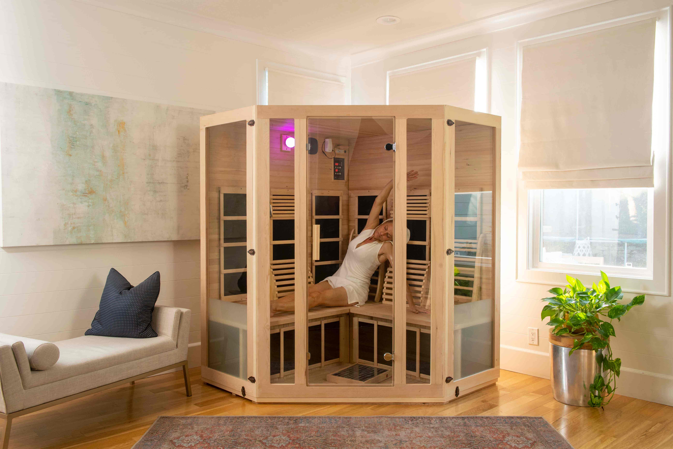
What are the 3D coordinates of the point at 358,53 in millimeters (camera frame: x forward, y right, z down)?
(4969, 211, -1674)

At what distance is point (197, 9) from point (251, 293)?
220 centimetres

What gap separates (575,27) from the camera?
142 inches

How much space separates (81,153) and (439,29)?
2.96 m

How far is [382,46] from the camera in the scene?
4758 mm

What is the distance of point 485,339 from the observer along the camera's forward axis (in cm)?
361

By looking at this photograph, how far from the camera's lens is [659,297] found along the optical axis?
10.8 ft

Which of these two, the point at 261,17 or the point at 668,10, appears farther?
the point at 261,17

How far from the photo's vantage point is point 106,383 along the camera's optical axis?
2.93 metres

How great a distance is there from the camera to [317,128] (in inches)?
128

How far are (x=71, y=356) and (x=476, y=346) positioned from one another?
2.55 metres

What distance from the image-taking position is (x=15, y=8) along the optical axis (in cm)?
321

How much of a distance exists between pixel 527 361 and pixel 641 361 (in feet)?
2.58

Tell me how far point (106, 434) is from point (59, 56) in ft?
7.92

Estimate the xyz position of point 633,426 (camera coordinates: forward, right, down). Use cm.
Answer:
(296, 173, 117)

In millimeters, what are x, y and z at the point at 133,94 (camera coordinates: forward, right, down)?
(3707, -1478, -947)

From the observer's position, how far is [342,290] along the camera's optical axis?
10.8 ft

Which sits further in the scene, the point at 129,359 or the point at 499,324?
the point at 499,324

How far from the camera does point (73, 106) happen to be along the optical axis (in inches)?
134

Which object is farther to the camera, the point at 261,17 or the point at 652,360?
the point at 261,17

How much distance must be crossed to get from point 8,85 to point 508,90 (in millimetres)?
3503
